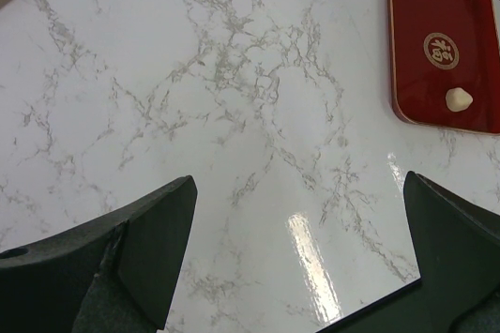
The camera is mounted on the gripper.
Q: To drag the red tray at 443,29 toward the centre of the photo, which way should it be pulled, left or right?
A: left
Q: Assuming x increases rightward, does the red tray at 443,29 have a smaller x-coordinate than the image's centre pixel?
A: no
